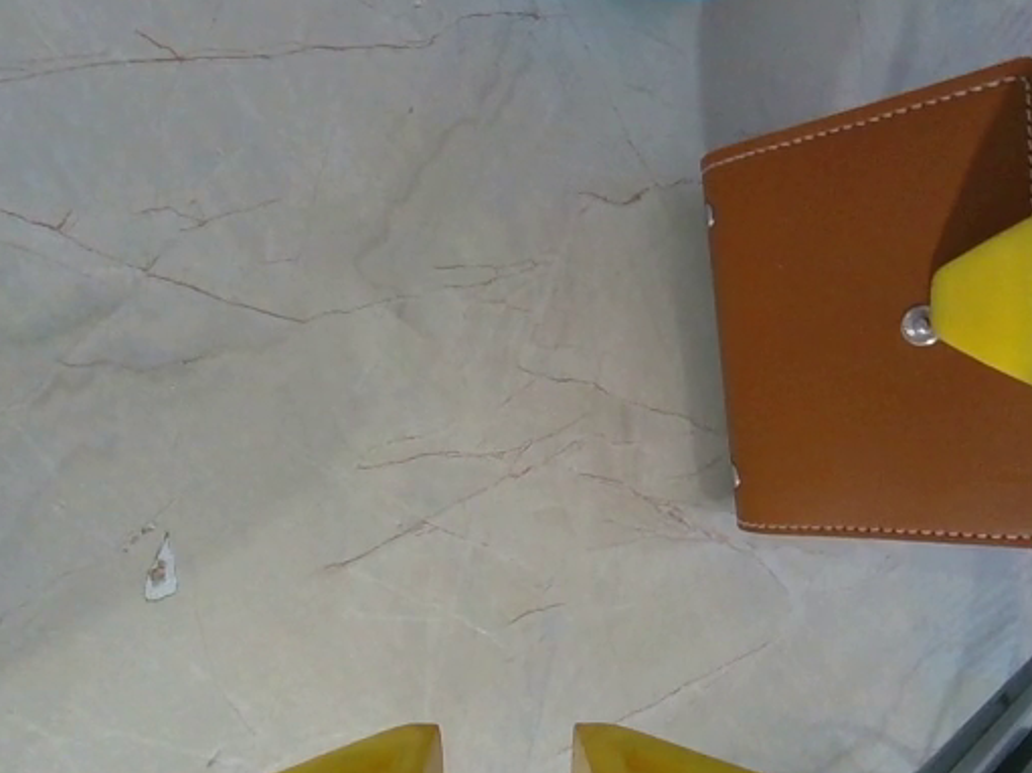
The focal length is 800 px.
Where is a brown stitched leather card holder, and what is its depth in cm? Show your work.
Location: (865, 434)
Edge pixels: (874, 106), (893, 537)
Size in pixels = √((893 - 874)² + (537 - 106)²) = 431 px
True size ≈ 10.4 cm
Depth = focal length × true size / size in pixels = 800 × 10.4 / 431 = 19.3 cm
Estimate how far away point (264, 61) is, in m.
0.152
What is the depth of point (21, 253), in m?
0.126
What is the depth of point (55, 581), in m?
0.129
